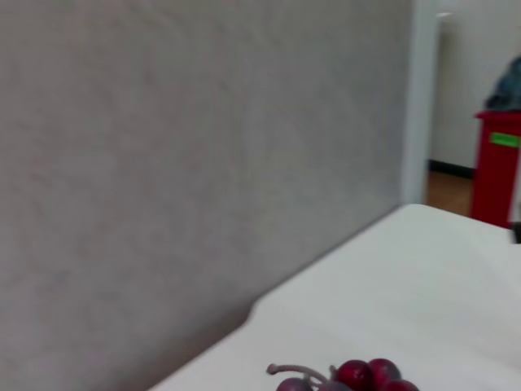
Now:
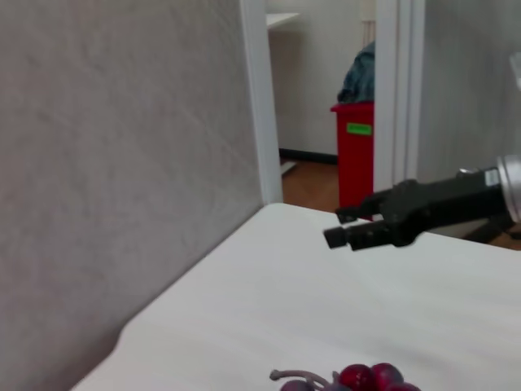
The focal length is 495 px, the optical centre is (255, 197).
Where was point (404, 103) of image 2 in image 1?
out of view
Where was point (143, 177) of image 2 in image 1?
[294, 158]
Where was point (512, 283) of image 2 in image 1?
out of view
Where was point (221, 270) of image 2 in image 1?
[355, 263]
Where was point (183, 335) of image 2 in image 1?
[315, 319]
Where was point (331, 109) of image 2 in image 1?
[476, 115]
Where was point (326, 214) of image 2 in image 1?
[475, 222]
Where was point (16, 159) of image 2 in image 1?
[192, 125]
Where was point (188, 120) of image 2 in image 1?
[343, 106]
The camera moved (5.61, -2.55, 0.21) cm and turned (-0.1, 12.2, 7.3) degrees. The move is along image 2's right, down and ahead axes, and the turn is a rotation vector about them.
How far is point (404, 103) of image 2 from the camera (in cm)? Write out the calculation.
Match in image 1: out of view, so can't triangulate
Depth by eye: about 148.4 cm
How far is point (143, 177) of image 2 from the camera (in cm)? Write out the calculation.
Match in image 1: (294, 158)
Lens distortion: small
With the camera's turn undone = (294, 158) rotated by (0.1, -12.2, -7.3) degrees = (183, 159)
Shift in x = 183 - 143 = 40 px
Pixels from centre = 183 - 255 = -72 px
Depth = (focal length * move right - pixels from centre * move ahead) / shift = (495 * 5.61 - (-72) * 0.21) / 40 = (2776.95 - (-15.12)) / 40 = 2792.07 / 40 = 69.8 cm
